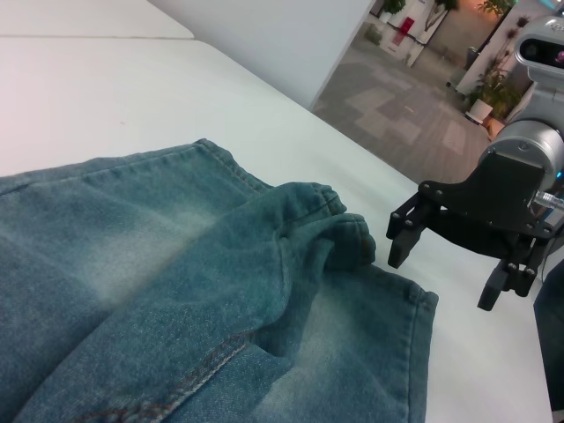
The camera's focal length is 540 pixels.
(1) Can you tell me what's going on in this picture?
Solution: A piece of blue denim clothing lies partly folded on a white table, with a dark robotic gripper beside it and a tiled floor with potted plants in the background.
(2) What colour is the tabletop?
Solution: White
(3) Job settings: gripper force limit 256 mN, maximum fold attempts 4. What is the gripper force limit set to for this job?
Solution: The gripper force limit is set to 256 mN.
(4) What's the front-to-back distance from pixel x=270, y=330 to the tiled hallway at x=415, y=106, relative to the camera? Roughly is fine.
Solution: ~5036 mm
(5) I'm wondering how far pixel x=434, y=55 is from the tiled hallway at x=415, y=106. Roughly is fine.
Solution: ~2462 mm
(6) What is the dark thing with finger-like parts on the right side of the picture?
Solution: It is a robotic gripper.
